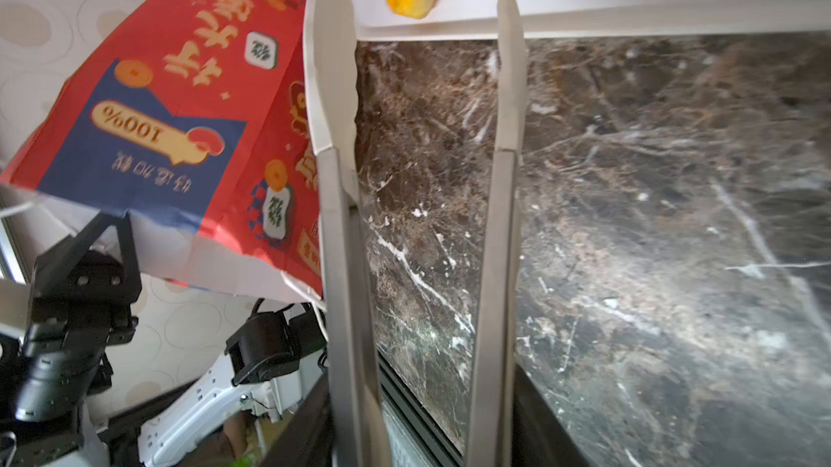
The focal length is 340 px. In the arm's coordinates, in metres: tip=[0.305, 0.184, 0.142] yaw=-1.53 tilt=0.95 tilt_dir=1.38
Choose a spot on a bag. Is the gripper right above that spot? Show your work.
Bag: pixel (172, 135)
Going straight down, the gripper lands at: (630, 252)
Error right in the picture ≈ -0.245 m
Error up in the picture ≈ 0.045 m
Picture right, in the arm's axes = (cos(yaw), sin(yaw)) = (cos(-1.53), sin(-1.53)) = (0.041, -0.999)
Picture up, in the arm's axes = (-sin(yaw), cos(yaw)) = (0.999, 0.041)
Move = error right × picture right + error up × picture up = -0.245 × (0.041, -0.999) + 0.045 × (0.999, 0.041) = (0.035, 0.247) m
Goal = tip + move = (0.305, 0.184) + (0.035, 0.247) = (0.340, 0.431) m
Length of the move = √(0.035² + 0.247²) = 0.249 m
Lined up (within 0.02 m)? 0.249 ≥ 0.02, so no
